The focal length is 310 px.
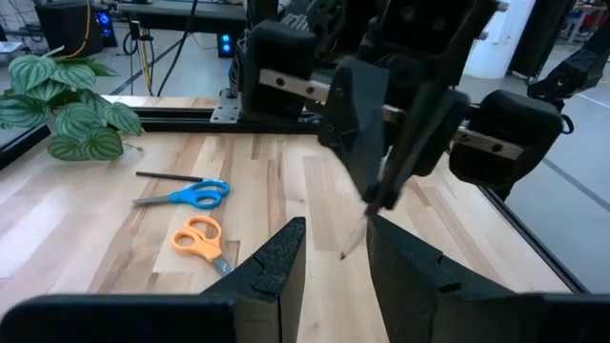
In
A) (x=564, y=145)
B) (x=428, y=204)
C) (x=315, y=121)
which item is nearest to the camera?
(x=428, y=204)

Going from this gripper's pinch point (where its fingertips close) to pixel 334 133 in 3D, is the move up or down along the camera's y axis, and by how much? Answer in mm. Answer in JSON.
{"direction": "up", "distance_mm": 44}

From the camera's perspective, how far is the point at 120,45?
12.300 feet

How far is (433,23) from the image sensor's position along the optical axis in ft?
0.57

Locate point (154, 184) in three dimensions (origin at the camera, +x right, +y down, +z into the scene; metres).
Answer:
(-0.220, 0.014, 0.441)

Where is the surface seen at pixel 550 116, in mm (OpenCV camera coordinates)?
(133, -32, 168)

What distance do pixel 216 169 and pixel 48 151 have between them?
27.9 cm

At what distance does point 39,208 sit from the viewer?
38.7 centimetres

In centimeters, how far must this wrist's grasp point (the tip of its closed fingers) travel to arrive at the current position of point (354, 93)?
8.3

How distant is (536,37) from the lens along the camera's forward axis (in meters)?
3.42

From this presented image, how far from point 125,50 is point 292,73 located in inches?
169.44

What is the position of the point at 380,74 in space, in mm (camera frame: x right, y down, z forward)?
(40, -55, 169)

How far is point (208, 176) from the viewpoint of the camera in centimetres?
46.5

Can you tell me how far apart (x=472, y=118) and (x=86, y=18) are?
4.59 m

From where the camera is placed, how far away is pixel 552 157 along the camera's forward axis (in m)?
2.33

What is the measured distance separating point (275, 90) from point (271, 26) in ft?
0.13

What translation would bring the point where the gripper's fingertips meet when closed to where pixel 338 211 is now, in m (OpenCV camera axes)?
(0.032, 0.032, 0.309)

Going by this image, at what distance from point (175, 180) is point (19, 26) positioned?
4565mm

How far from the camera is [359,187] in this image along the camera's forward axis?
141mm

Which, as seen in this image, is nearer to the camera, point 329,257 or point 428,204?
point 329,257

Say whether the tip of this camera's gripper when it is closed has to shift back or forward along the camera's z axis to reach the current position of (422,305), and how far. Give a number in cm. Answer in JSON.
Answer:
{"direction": "back", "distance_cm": 4.5}

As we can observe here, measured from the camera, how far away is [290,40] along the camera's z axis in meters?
0.17

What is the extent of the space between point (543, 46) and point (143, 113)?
4.26 meters

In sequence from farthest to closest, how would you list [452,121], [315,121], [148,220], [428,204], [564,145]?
[564,145]
[315,121]
[428,204]
[148,220]
[452,121]

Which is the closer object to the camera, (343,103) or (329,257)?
(343,103)

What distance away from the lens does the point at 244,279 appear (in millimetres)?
62

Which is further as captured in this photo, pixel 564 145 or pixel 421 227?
pixel 564 145
